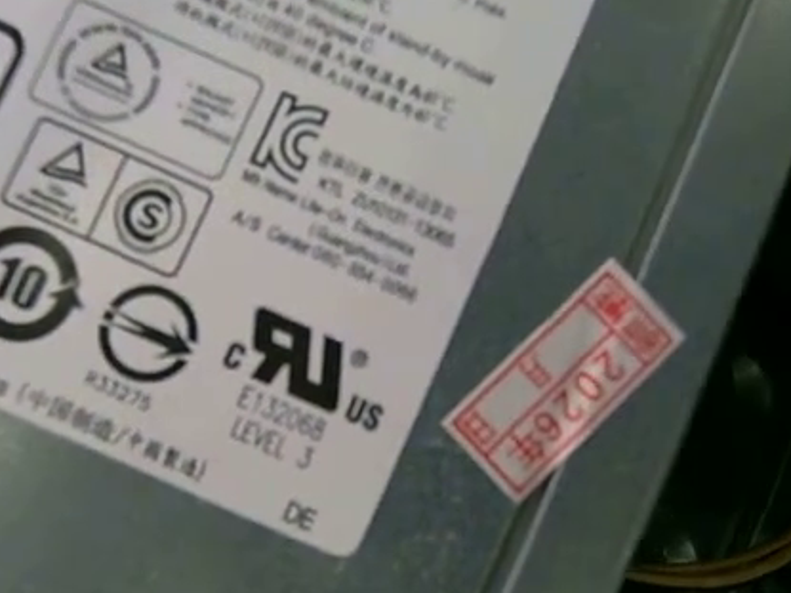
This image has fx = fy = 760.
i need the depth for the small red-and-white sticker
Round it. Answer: 5cm
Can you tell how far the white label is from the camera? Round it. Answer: 5cm
